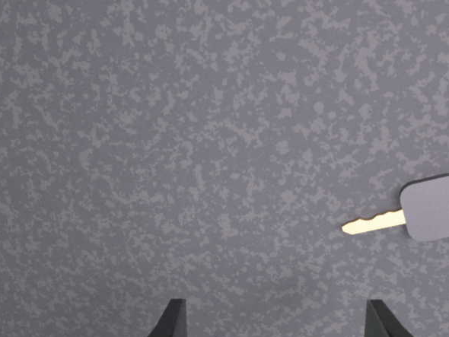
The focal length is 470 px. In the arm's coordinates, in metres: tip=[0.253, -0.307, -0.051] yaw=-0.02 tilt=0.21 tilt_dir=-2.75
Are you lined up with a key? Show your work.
Key: pixel (425, 210)
Going straight down, the gripper lands at: (290, 254)
Error right in the image: about 0.052 m
Error up in the image: about 0.027 m
Image right, in the arm's axes = (cos(yaw), sin(yaw)) = (cos(-0.02), sin(-0.02)) = (1.000, -0.020)
Image up, in the arm's axes = (-sin(yaw), cos(yaw)) = (0.020, 1.000)
Move = error right * image right + error up * image up = 0.052 * (1.000, -0.020) + 0.027 * (0.020, 1.000) = (0.053, 0.026) m
Goal = tip + move = (0.253, -0.307) + (0.053, 0.026) = (0.306, -0.281) m
Distance to move = sqrt(0.053^2 + 0.026^2) = 0.059 m
Lined up (within 0.02 m)? 0.059 >= 0.02, so no
